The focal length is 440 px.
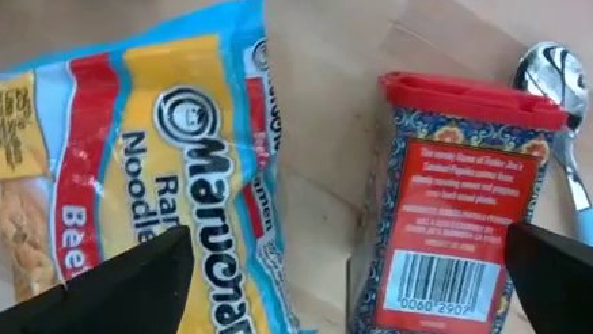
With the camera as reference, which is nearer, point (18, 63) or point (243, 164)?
point (243, 164)

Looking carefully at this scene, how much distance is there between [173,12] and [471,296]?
0.15 m

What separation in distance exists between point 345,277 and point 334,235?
0.02 metres

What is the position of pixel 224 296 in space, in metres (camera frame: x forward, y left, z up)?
(0.155, 0.025, -0.045)

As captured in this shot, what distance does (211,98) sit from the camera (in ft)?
0.48

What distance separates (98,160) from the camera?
0.15 meters

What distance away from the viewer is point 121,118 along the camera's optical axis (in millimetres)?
150

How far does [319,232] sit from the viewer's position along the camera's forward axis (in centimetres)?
19.0

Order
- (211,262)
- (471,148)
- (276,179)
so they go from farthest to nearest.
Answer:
(276,179), (211,262), (471,148)

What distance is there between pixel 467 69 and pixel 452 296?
0.09 metres

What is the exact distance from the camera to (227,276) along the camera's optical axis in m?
0.15

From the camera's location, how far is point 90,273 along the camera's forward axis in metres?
0.08

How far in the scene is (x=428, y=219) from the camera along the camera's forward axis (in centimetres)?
11.7

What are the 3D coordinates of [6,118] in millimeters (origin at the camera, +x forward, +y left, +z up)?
(156, 99, 16)

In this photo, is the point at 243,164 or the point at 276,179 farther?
the point at 276,179

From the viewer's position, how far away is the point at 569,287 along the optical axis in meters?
0.09

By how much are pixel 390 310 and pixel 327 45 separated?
0.328ft

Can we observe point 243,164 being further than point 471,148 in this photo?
Yes

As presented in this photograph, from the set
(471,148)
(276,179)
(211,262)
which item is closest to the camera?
(471,148)

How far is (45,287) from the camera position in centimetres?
15.6

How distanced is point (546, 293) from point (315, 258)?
0.11m

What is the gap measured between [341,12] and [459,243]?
3.82 inches

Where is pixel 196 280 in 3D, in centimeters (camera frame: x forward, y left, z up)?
(15.5, 3.5, -3.9)
